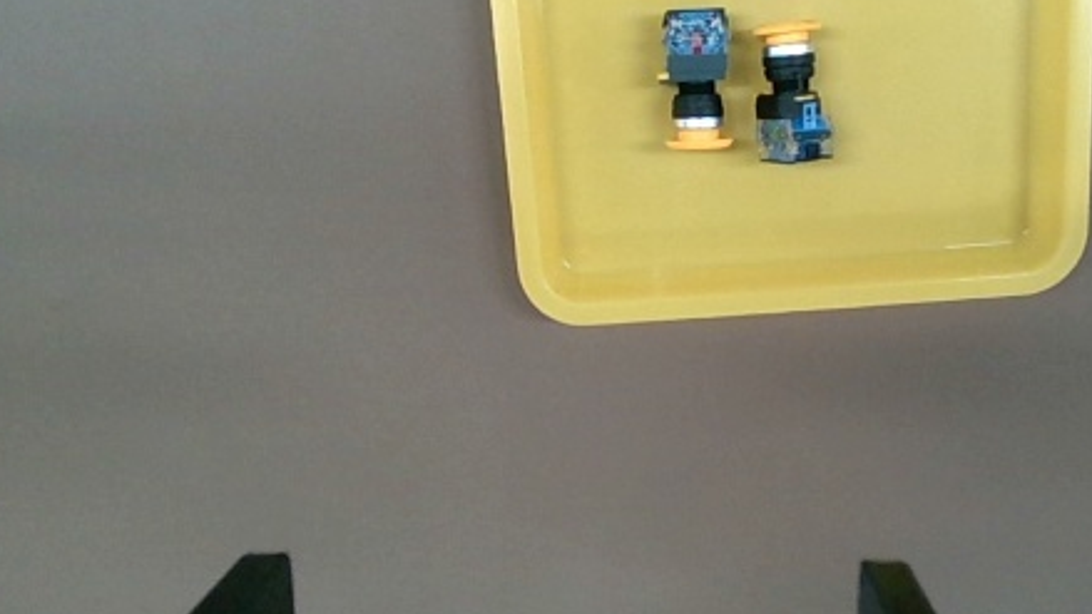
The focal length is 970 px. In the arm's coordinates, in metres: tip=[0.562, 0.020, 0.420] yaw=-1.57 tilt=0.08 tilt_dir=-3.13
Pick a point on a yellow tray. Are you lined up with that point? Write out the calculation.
Yellow tray: at (792, 284)
Where the gripper would land: (622, 193)
Error right in the picture ≈ 0.100 m
Error up in the picture ≈ -0.053 m
Picture right, in the arm's axes = (cos(yaw), sin(yaw)) = (cos(-1.57), sin(-1.57)) = (0.001, -1.000)
Picture up, in the arm's axes = (-sin(yaw), cos(yaw)) = (1.000, 0.001)
Move = error right × picture right + error up × picture up = 0.100 × (0.001, -1.000) + (-0.053) × (1.000, 0.001) = (-0.053, -0.100) m
Goal = tip + move = (0.562, 0.020) + (-0.053, -0.100) = (0.509, -0.080) m
Length of the move = √((-0.053)² + (-0.100)²) = 0.113 m
Lined up (within 0.02 m)? 0.113 ≥ 0.02, so no
